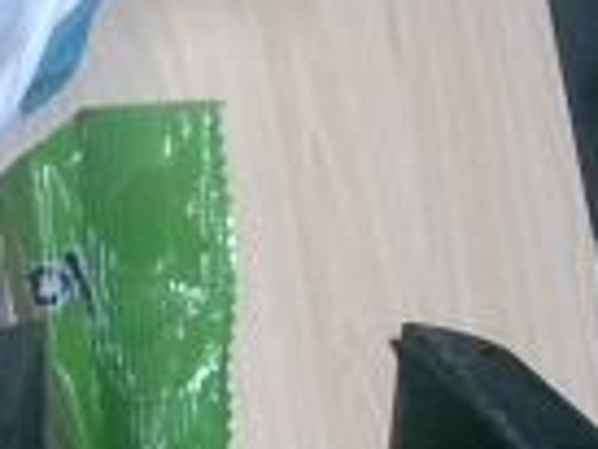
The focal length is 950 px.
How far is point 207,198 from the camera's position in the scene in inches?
5.67

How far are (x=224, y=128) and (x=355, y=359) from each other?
10.0 cm

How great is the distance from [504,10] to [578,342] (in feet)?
0.51

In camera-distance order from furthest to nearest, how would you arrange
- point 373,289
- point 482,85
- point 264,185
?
point 482,85, point 373,289, point 264,185

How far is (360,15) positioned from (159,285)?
0.29 metres

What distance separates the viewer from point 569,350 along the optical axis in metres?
0.45

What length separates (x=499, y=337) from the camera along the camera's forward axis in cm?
42.3

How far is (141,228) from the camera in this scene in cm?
14.1

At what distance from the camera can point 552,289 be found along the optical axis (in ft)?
1.49

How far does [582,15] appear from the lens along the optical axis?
5.554ft

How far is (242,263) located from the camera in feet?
1.11

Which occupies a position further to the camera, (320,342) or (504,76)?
(504,76)

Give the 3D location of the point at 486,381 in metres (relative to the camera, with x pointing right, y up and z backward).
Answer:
(0.017, -0.015, -0.090)

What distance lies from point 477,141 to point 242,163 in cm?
13.4

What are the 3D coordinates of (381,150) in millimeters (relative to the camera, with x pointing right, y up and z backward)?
(31, 29, -399)

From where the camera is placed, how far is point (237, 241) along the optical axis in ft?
1.11

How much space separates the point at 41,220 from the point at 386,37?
0.969ft

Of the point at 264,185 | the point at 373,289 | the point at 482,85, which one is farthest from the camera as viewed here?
the point at 482,85

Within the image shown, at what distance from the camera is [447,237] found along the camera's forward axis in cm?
41.4

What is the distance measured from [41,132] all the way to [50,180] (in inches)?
6.50

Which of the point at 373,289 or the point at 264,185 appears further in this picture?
the point at 373,289

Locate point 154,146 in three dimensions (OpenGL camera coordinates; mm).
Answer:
(-22, 12, -142)

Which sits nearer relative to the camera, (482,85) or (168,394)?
(168,394)
